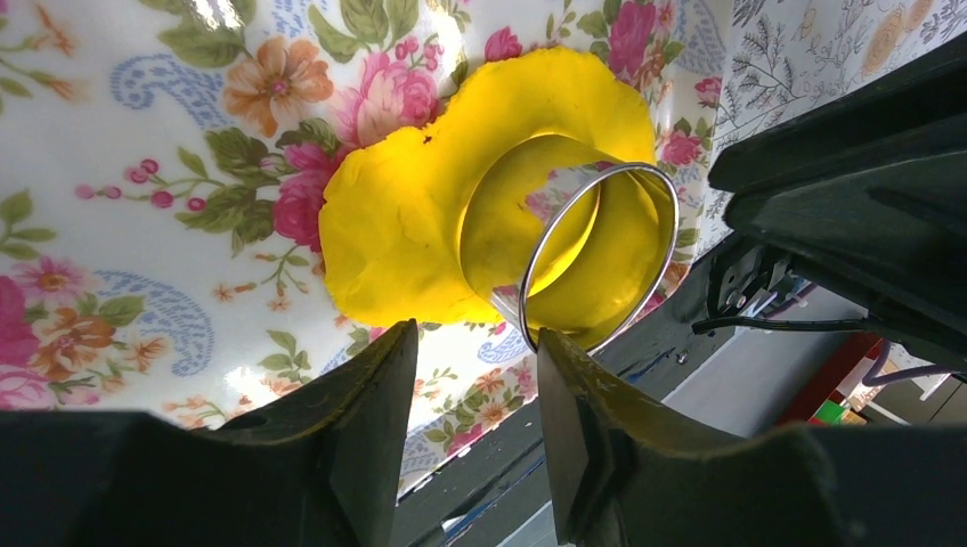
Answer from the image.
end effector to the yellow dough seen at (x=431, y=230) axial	30 millimetres.
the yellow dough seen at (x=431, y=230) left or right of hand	Left.
